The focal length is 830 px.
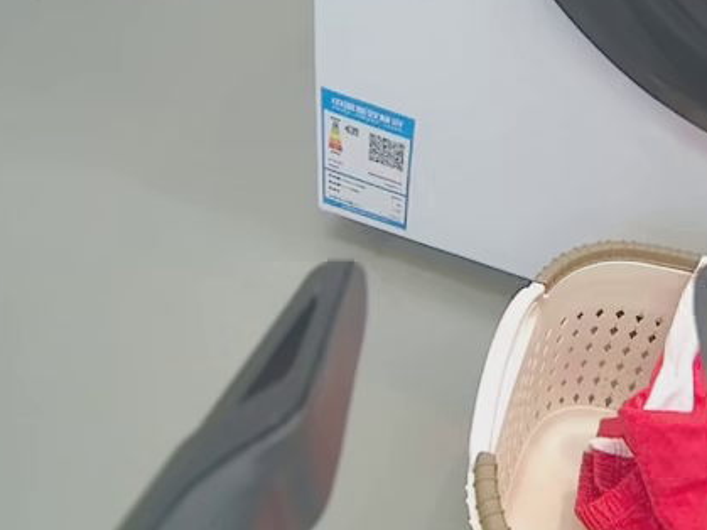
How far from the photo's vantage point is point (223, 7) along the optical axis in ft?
2.483

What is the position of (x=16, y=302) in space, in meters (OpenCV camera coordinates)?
(-0.199, 0.020, 0.560)

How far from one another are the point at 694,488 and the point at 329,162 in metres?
0.313

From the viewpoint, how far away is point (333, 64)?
1.638ft

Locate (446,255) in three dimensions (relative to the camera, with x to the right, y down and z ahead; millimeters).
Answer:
(67, -6, 603)

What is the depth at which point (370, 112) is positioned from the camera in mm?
516

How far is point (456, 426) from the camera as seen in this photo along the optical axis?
0.520 m

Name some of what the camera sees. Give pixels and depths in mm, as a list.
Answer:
- blue label (366, 157): 550 mm

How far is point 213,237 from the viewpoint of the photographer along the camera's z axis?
599 millimetres

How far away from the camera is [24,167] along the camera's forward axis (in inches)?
24.66

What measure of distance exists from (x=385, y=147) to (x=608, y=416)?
0.219 metres

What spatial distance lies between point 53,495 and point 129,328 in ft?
0.342

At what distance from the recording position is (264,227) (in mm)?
607

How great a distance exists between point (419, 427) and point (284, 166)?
0.232 meters

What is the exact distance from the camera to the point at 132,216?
60.6 cm

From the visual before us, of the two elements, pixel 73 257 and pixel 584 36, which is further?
pixel 73 257
